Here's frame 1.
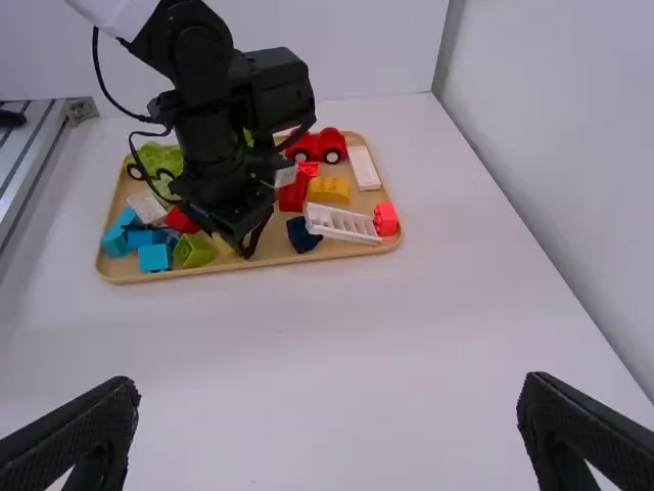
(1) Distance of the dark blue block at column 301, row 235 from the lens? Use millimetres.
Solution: 478 millimeters.
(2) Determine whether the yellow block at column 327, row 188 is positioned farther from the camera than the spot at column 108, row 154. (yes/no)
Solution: No.
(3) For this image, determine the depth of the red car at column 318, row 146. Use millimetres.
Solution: 616 millimeters.
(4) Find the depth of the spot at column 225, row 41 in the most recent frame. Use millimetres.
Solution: 294 millimeters.
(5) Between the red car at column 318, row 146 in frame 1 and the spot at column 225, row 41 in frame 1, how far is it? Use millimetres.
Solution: 328 millimeters.
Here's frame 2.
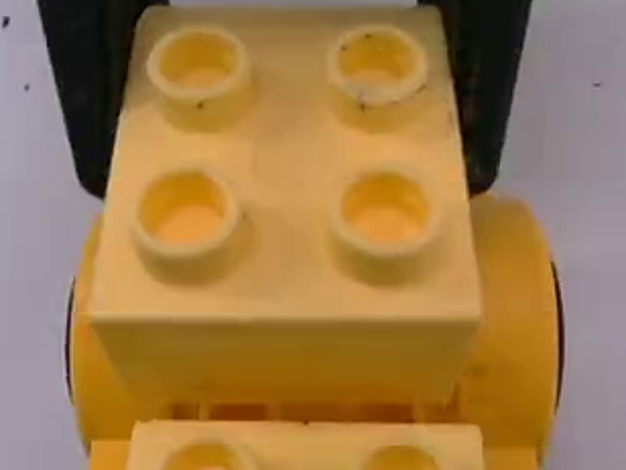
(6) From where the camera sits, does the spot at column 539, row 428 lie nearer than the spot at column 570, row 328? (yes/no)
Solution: Yes.
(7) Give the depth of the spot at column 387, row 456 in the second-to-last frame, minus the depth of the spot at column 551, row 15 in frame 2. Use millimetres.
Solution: 184 millimeters.
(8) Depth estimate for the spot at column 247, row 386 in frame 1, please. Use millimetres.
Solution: 390 millimeters.
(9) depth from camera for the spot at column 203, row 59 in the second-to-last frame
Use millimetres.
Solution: 293 millimeters.
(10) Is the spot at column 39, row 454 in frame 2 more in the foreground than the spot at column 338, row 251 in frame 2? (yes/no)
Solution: No.
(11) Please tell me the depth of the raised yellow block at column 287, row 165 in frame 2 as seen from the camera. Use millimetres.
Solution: 70 millimeters.
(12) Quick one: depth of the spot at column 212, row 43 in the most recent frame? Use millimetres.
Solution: 75 millimeters.
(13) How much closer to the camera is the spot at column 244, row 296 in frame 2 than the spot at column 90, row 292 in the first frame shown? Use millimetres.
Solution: 396 millimeters.
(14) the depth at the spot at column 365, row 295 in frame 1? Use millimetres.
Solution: 466 millimeters.
